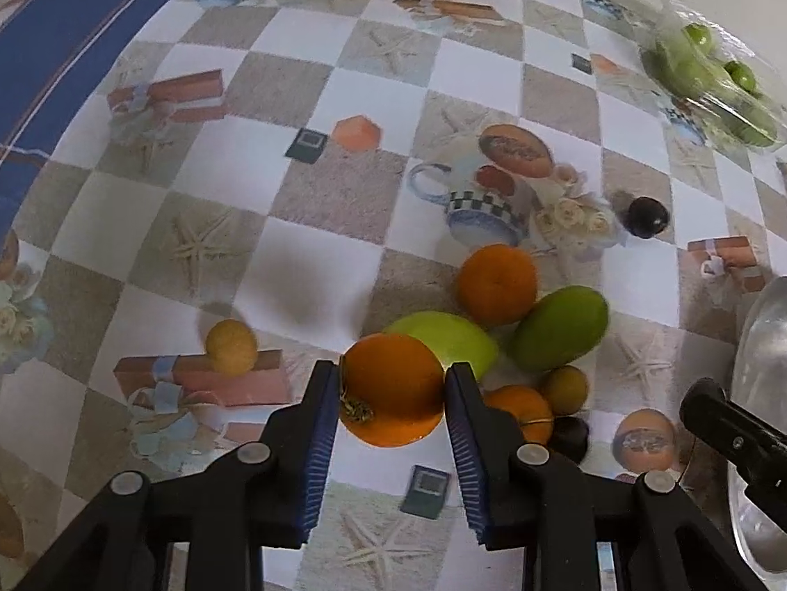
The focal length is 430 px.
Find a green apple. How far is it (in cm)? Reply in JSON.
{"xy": [455, 340], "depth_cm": 18.0}
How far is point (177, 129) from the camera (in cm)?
24.5
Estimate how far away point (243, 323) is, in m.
0.205
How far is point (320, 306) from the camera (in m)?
0.213
